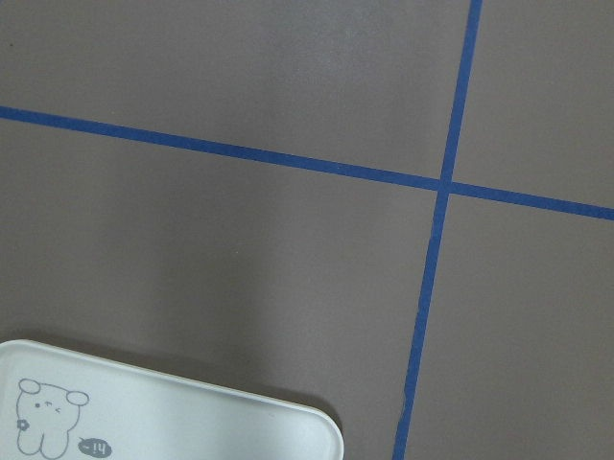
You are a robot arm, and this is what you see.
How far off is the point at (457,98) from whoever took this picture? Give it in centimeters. 37.7
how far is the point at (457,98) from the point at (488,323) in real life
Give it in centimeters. 19.5
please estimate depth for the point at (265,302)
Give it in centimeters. 37.8
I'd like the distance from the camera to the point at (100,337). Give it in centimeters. 37.5
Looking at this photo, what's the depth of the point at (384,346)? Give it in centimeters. 38.0
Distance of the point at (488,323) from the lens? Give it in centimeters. 38.2
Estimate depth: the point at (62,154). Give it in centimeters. 37.2
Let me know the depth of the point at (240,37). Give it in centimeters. 37.3
